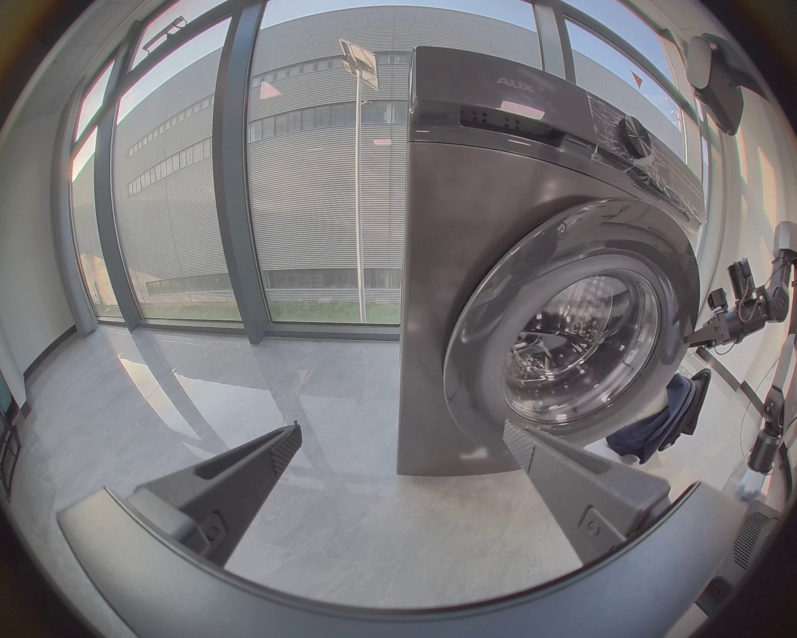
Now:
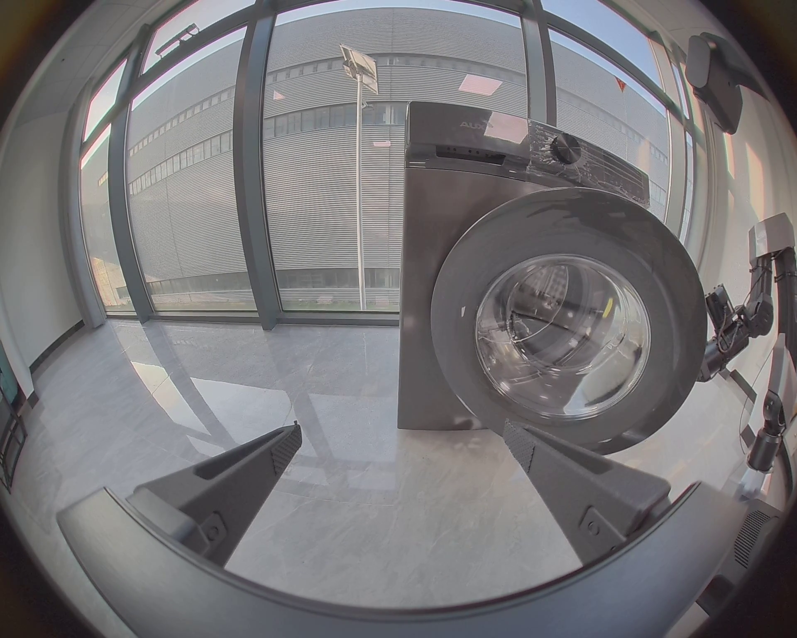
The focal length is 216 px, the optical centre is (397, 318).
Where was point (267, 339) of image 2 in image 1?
[255, 354]
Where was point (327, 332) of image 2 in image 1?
[321, 347]
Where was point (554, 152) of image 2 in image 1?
[623, 140]
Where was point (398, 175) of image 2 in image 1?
[399, 173]
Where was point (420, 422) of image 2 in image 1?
[424, 468]
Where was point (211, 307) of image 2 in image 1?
[199, 315]
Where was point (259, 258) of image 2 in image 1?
[244, 265]
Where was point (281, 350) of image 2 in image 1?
[269, 368]
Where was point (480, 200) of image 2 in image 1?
[528, 199]
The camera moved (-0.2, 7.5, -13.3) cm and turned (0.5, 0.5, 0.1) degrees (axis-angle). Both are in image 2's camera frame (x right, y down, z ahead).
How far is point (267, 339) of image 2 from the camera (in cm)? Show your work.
Match in image 1: (255, 354)
Lens distortion: too large to triangulate
Depth by eye ≈ 110.3 cm
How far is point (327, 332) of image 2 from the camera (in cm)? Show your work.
Match in image 1: (321, 347)
Lens distortion: small
With the camera's turn undone = (321, 347) rotated by (-0.5, -0.5, -0.1) degrees = (319, 349)
Parallax in y = 349 - 332 = 17 px
Pixels from centre = 349 - 318 = 31 px
Depth = (focal length × move down - pixels from centre × move ahead) / parallax = (216 × 7.5 - 31 × (-13.3)) / 17 = (1620 - (-412.3)) / 17 = 2032.3 / 17 = 119.5 cm
